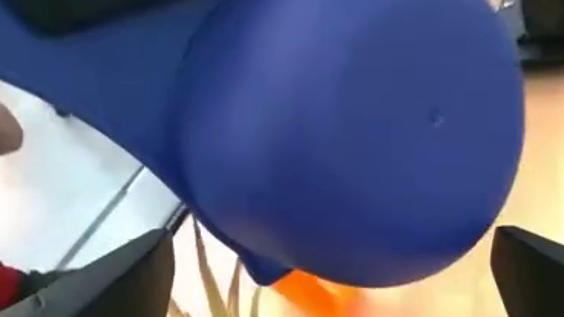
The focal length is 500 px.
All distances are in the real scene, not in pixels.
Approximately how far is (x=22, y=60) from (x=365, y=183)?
71 millimetres

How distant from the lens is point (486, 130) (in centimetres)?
9.9

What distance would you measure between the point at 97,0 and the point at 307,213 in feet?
0.192

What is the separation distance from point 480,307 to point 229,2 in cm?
29.5

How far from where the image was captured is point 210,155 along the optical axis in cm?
10.0

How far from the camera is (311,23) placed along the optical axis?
0.287 ft

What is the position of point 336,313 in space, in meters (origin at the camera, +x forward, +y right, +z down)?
(0.359, 0.040, 0.113)

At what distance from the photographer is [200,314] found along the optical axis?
44.1 cm

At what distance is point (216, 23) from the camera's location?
0.348 feet

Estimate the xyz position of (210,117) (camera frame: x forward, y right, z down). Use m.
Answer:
(0.099, -0.014, -0.008)

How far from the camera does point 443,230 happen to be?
0.318 ft

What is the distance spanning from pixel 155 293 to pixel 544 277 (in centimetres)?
7.1

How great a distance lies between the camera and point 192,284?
1.574ft

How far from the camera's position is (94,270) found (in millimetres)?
82

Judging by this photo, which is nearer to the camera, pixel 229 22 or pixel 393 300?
pixel 229 22

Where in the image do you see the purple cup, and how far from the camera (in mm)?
(337, 111), 87 mm

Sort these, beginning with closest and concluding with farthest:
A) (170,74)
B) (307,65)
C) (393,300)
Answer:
(307,65) → (170,74) → (393,300)

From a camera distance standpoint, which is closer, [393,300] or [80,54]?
[80,54]
